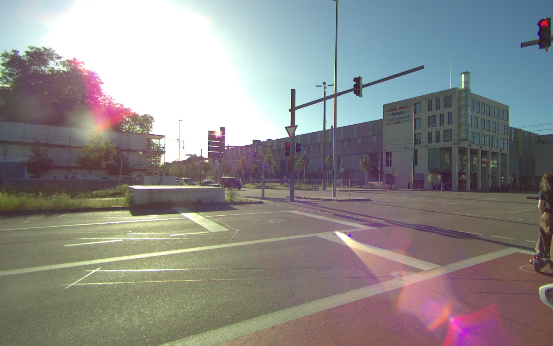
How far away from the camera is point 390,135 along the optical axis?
71982 millimetres

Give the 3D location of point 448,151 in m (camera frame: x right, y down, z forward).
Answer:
(38.73, -5.26, 64.80)

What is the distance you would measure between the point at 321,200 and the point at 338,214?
5311 millimetres

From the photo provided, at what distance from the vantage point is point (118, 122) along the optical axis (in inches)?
2425

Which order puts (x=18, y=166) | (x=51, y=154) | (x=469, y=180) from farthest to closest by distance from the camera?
(x=469, y=180) > (x=51, y=154) > (x=18, y=166)

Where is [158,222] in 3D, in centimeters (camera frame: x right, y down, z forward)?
(-340, 128, 802)

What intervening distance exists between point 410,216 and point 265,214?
5.40 meters

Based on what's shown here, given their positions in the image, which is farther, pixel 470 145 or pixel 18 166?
pixel 470 145

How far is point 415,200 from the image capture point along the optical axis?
58.1 feet

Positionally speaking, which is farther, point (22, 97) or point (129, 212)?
point (22, 97)

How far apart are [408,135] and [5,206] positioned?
71950mm

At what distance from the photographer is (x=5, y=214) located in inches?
350

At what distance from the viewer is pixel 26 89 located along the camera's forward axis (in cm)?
4473

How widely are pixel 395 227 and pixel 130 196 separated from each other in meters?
10.2

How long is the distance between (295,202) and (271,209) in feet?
11.1

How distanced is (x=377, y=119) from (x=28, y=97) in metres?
72.8

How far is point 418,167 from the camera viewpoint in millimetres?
66167

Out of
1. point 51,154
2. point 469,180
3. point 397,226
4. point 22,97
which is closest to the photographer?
point 397,226

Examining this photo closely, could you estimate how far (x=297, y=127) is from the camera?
16.1 meters

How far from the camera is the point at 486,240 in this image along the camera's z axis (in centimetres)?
671

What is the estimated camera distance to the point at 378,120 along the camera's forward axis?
2965 inches

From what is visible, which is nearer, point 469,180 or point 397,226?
point 397,226

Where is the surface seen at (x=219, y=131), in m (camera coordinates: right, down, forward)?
(-6.95, -4.92, 33.20)
